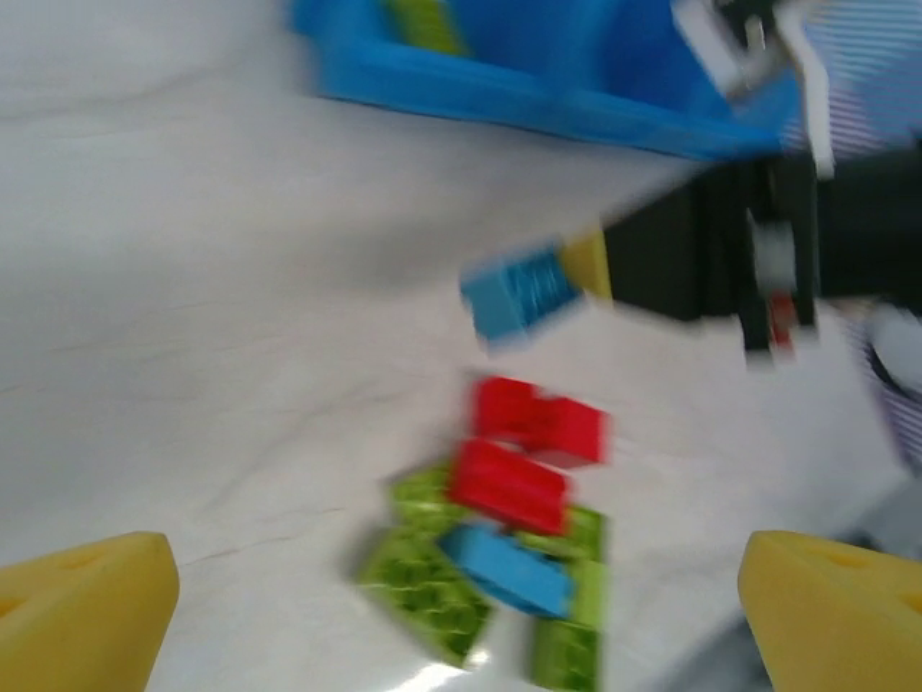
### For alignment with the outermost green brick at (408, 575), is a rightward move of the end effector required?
Nope

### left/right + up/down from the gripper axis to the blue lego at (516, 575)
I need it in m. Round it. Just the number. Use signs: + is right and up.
+0.03, -0.14

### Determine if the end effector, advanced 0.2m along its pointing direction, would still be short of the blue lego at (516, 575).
Nope

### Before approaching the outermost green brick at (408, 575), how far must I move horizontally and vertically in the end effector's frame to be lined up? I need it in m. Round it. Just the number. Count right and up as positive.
-0.02, -0.13

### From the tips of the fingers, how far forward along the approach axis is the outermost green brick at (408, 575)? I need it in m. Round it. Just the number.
0.12

